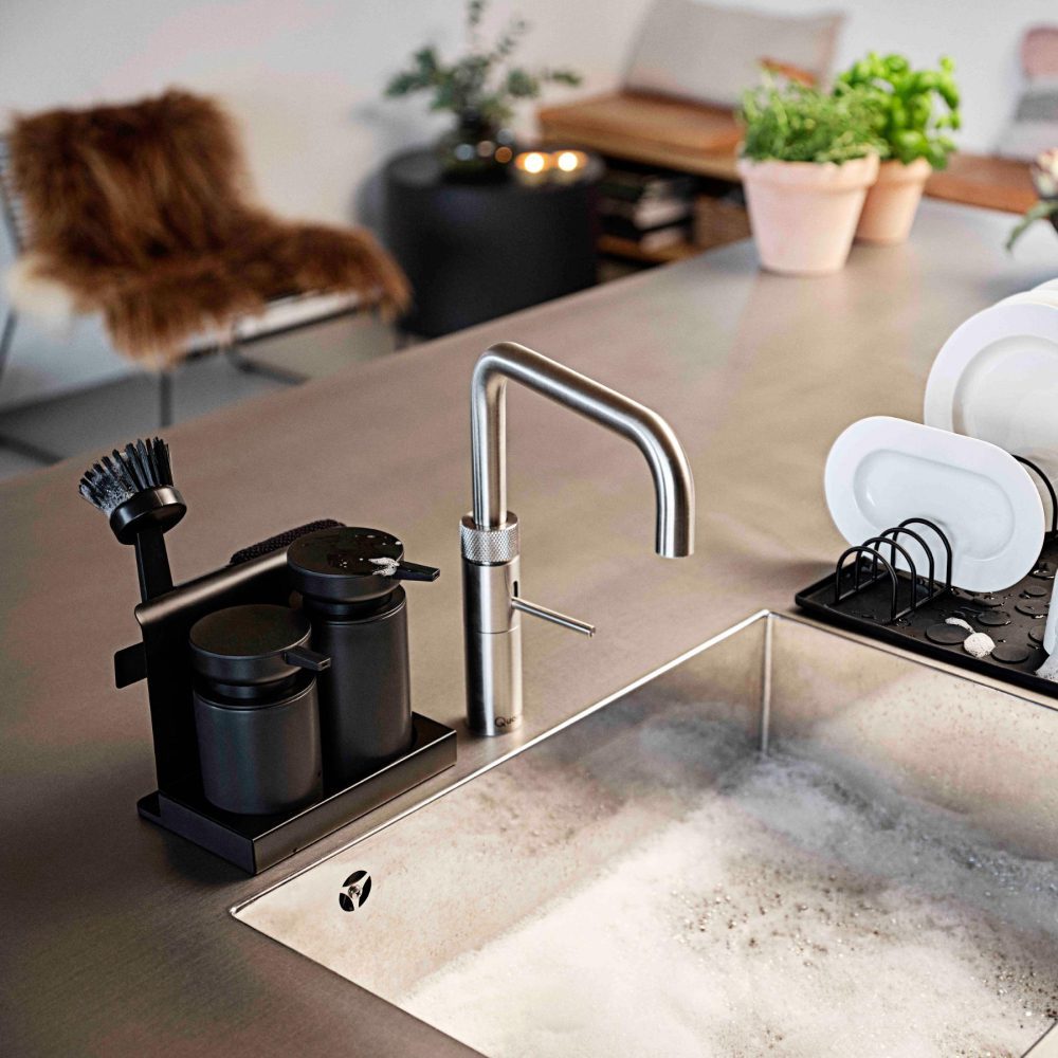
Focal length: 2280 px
> What would you say the width of the terracotta plant pot near column 805, row 211 is? Give it in feet.
0.6 feet
> What would you say the width of the brush holder stand near column 181, row 728 is?
A) 6.8 feet B) 0.7 feet C) 1.5 feet D) 3.1 feet
B)
> How do the black dish brush near column 138, row 505 and the white plate near column 936, row 494 compare, which is closer to the camera?
A) the white plate B) the black dish brush
B)
> Which of these is closer to the viewer: the black soap dispenser near column 359, row 644 or the terracotta plant pot near column 805, row 211?
A) the black soap dispenser B) the terracotta plant pot
A)
> Sanity check: how long is the white plate near column 936, row 494 really? Give it in feet.
0.6 feet
> What depth does the camera see the brush holder stand near column 181, row 728 at?
A) 5.4 feet B) 8.8 feet
A)
